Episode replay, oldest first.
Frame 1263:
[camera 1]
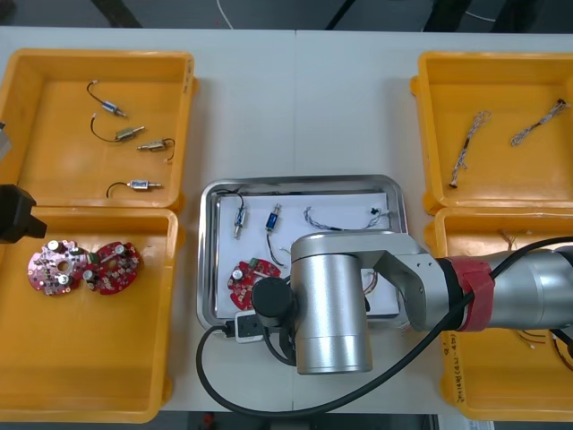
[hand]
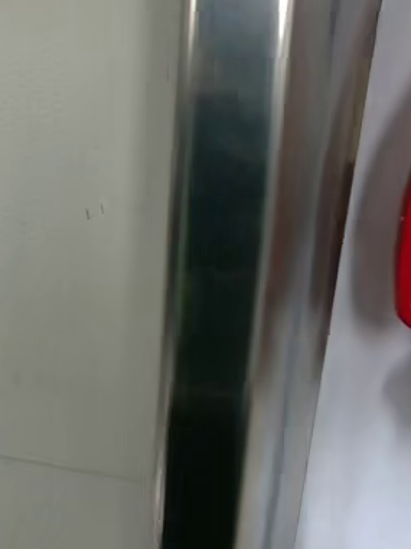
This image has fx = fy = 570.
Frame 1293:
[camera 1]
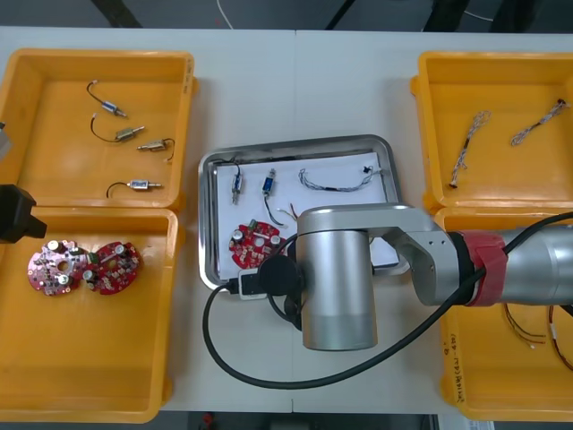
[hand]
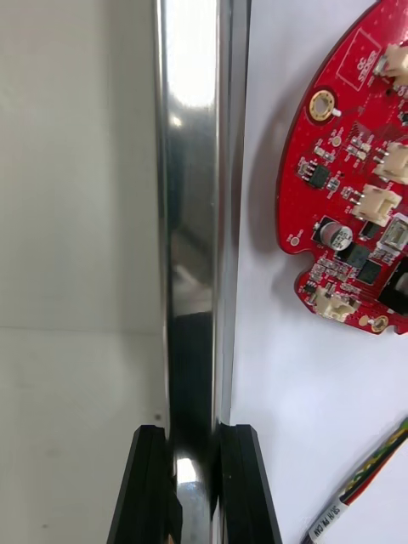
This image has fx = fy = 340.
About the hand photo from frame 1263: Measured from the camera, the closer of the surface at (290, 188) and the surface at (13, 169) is the surface at (290, 188).
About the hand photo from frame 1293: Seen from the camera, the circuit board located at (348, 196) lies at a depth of 10.5 cm.
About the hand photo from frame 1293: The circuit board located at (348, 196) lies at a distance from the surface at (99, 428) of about 13.1 cm.
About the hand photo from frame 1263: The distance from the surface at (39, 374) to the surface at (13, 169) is 3.7 cm.
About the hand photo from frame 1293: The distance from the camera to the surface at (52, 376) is 13.1 cm.
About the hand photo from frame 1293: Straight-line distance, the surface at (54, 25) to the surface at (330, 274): 11.2 cm.
